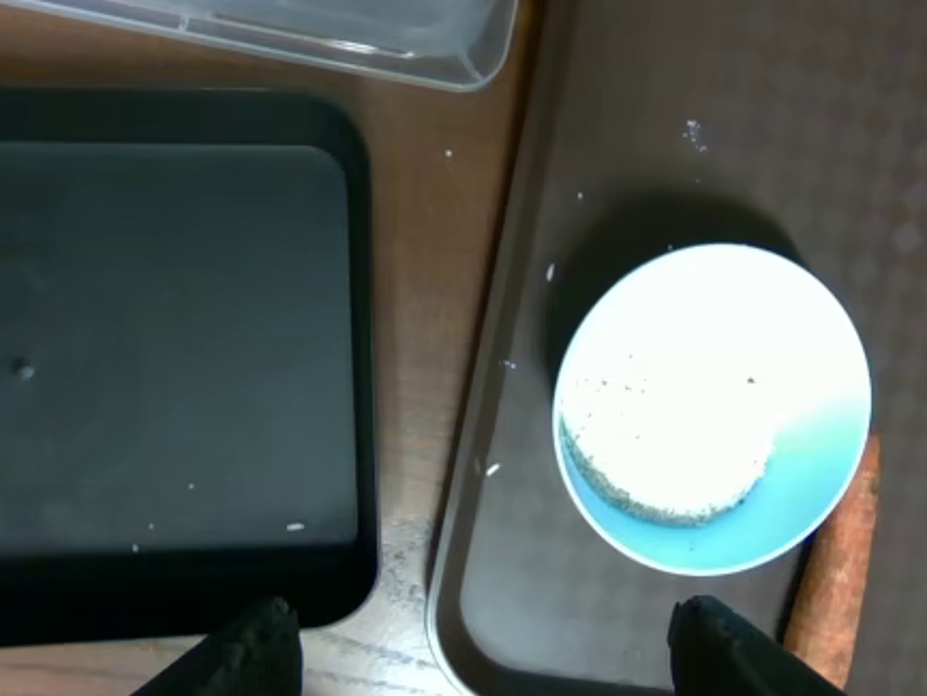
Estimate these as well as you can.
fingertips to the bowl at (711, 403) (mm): 216
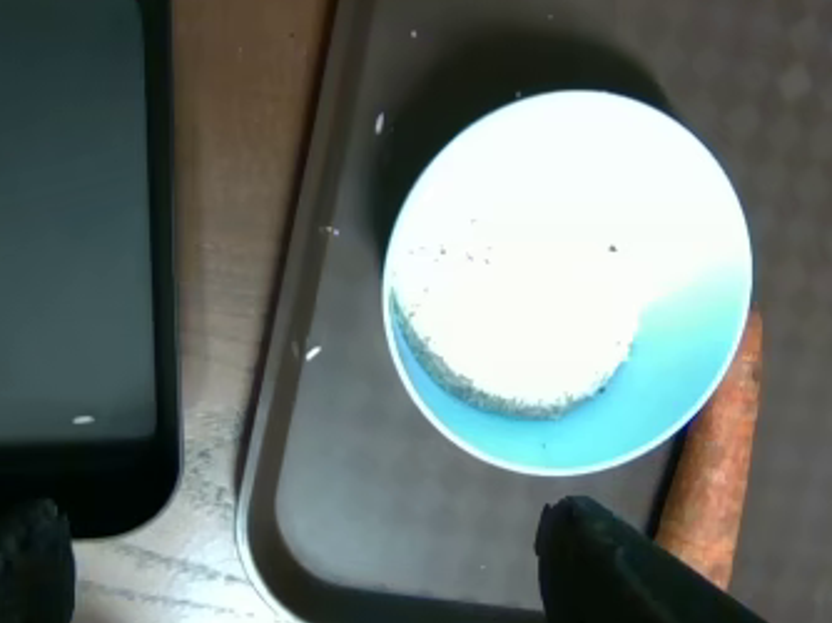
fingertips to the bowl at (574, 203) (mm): 219
